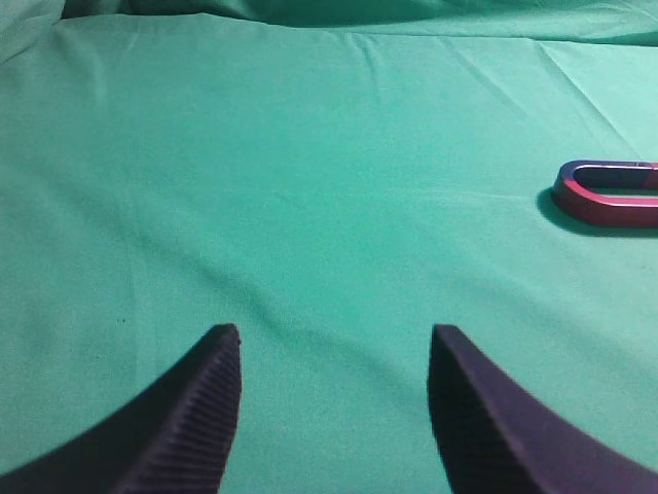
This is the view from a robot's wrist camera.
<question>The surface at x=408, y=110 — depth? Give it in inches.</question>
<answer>Approximately 17.3 inches.</answer>
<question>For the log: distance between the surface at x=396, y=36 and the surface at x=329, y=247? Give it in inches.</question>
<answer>Approximately 14.2 inches.</answer>
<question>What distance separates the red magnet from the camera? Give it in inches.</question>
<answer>Approximately 12.7 inches.</answer>
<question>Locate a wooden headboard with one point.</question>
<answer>I'd need a view that shows the wooden headboard, and this one doesn't.</answer>
